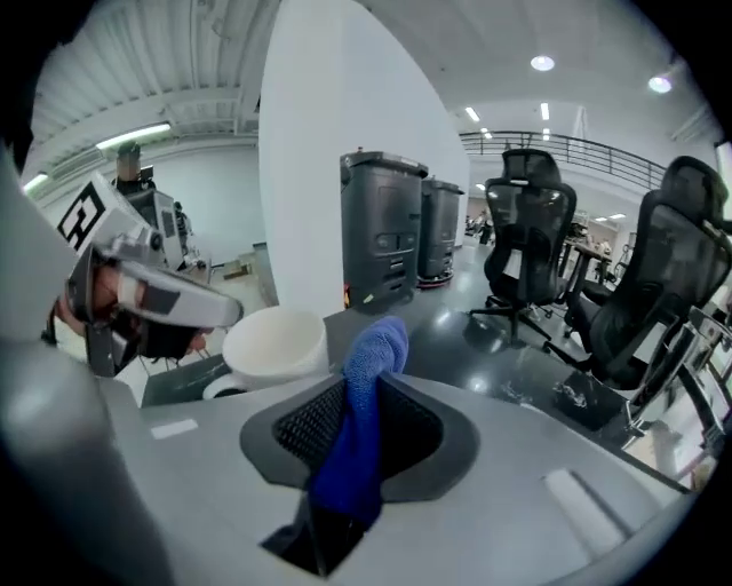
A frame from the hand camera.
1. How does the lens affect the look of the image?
It gives a wide fisheye view, with curved lines and dark rounded corners.
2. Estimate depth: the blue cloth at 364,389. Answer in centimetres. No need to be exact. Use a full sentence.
The scene depth at the blue cloth at 364,389 is 10 cm.
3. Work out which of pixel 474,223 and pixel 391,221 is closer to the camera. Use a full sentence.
Of pixel 474,223 and pixel 391,221, the lower depth value goes to pixel 391,221.
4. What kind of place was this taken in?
It looks like a large indoor workspace or lab with white walls and office chairs.
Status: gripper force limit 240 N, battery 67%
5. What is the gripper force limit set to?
The gripper force limit is 240 N.
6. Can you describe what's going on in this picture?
A gripper in the foreground is holding a blue cloth, with a white mug just beyond it and another gripper-like device on the left held by a hand. Behind them are two dark wheeled-bin-like containers by a white wall and black mesh office chairs on the right. A railing runs along an upper level in the background.
